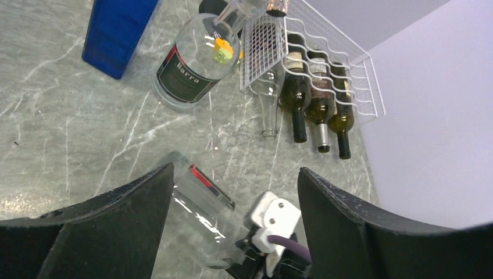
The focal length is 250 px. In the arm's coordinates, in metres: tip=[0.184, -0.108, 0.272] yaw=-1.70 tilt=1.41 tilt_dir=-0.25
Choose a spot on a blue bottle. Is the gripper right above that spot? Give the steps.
Blue bottle: pixel (120, 17)
Spot straight below the gripper: (117, 223)
Gap right in the image ≈ -0.080 m
Gap up in the image ≈ 0.217 m
Image right, in the arm's axes = (cos(yaw), sin(yaw)) = (cos(-1.70), sin(-1.70)) = (-0.129, -0.992)
Image up, in the arm's axes = (-sin(yaw), cos(yaw)) = (0.992, -0.129)
Move = gap right · image right + gap up · image up = -0.080 · (-0.129, -0.992) + 0.217 · (0.992, -0.129) = (0.226, 0.051) m
Goal = tip + move = (0.184, -0.108) + (0.226, 0.051) = (0.410, -0.057) m
Length of the move = √(0.226² + 0.051²) = 0.232 m
Lined up (within 0.02 m)? 0.232 ≥ 0.02, so no
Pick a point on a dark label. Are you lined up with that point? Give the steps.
Dark label: pixel (185, 85)
Spot straight below the gripper: (117, 223)
Gap right in the image ≈ 0.030 m
Gap up in the image ≈ 0.195 m
Image right, in the arm's axes = (cos(yaw), sin(yaw)) = (cos(-1.70), sin(-1.70)) = (-0.129, -0.992)
Image up, in the arm's axes = (-sin(yaw), cos(yaw)) = (0.992, -0.129)
Move = gap right · image right + gap up · image up = 0.030 · (-0.129, -0.992) + 0.195 · (0.992, -0.129) = (0.190, -0.055) m
Goal = tip + move = (0.184, -0.108) + (0.190, -0.055) = (0.374, -0.163) m
Length of the move = √(0.190² + (-0.055)²) = 0.198 m
Lined up (within 0.02 m)? 0.198 ≥ 0.02, so no
